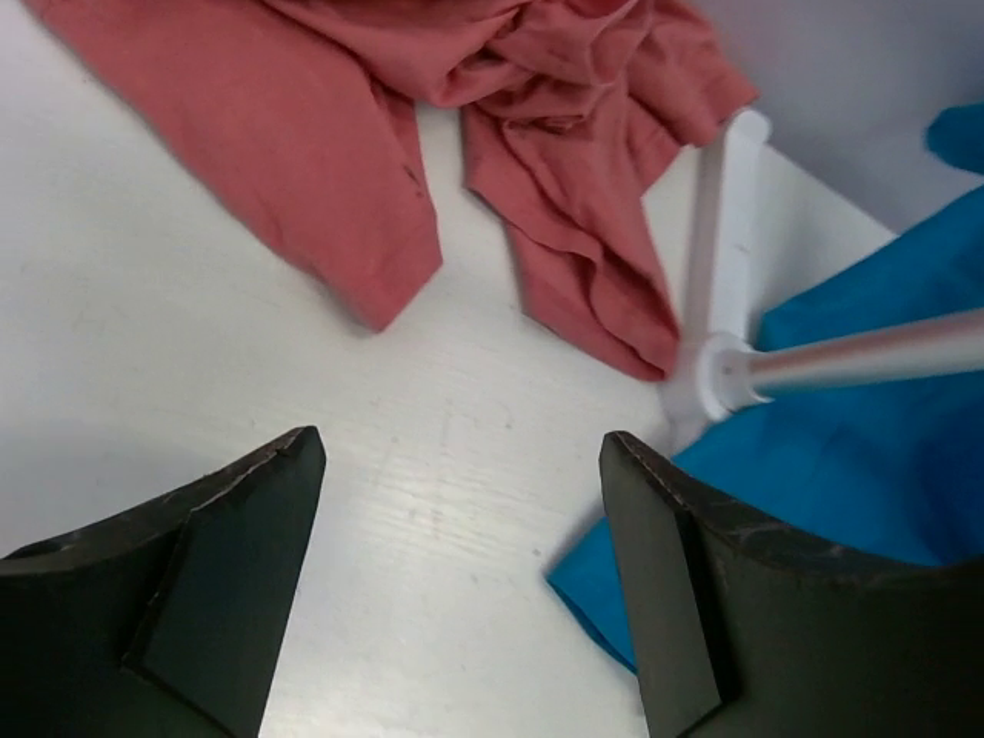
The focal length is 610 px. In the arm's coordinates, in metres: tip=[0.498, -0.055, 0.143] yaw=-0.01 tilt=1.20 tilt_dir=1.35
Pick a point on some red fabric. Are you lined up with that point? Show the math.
Red fabric: pixel (282, 99)
Going straight down, the gripper lands at: (333, 480)
Offset right in the picture ≈ -0.040 m
Offset up in the picture ≈ 0.155 m
Picture right, in the arm's axes = (cos(yaw), sin(yaw)) = (cos(-0.01), sin(-0.01)) = (1.000, -0.010)
Picture up, in the arm's axes = (-sin(yaw), cos(yaw)) = (0.010, 1.000)
Move = offset right × picture right + offset up × picture up = -0.040 × (1.000, -0.010) + 0.155 × (0.010, 1.000) = (-0.038, 0.155) m
Goal = tip + move = (0.498, -0.055) + (-0.038, 0.155) = (0.460, 0.100) m
Length of the move = √((-0.038)² + 0.155²) = 0.160 m
Lined up (within 0.02 m)? 0.160 ≥ 0.02, so no
